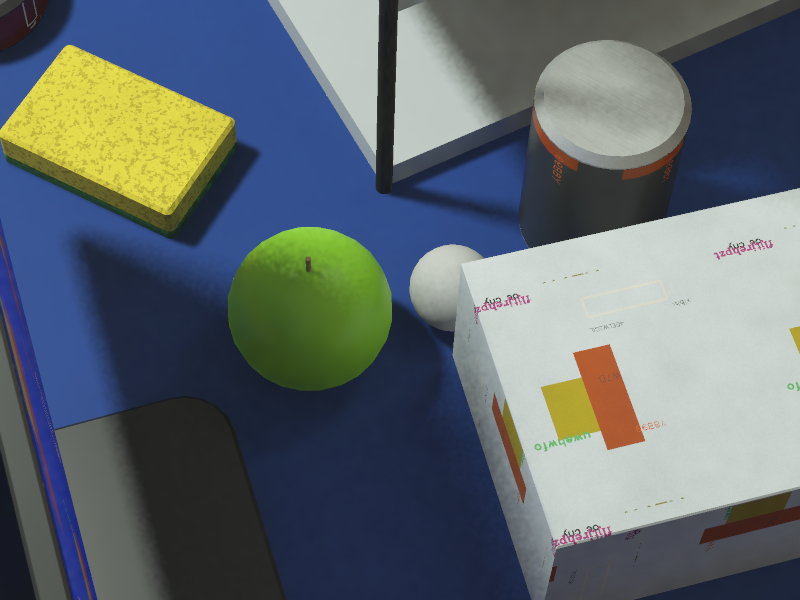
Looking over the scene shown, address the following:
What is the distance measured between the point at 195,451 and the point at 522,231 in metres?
0.204

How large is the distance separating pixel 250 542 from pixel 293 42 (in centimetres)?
29.8

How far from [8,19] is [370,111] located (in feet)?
0.652

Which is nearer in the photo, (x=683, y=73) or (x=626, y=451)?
(x=626, y=451)

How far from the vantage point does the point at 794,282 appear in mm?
892

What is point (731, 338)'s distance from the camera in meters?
0.877

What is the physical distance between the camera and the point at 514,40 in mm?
1049

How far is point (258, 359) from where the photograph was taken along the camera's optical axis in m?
0.920

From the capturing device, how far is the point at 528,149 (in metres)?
0.951

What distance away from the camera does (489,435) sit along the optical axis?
3.017 feet

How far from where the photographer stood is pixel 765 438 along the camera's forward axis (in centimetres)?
85.2

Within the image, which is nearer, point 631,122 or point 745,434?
point 745,434

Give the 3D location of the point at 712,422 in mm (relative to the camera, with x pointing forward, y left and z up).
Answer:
(856, -136, -53)

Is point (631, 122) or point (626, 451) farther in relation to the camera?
point (631, 122)

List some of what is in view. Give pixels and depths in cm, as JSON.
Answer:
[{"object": "sponge", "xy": [119, 141], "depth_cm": 100.0}]

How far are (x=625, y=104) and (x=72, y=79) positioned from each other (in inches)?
11.63

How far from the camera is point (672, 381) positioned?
0.865 m

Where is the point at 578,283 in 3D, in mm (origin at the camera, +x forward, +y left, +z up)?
(889, -81, 7)
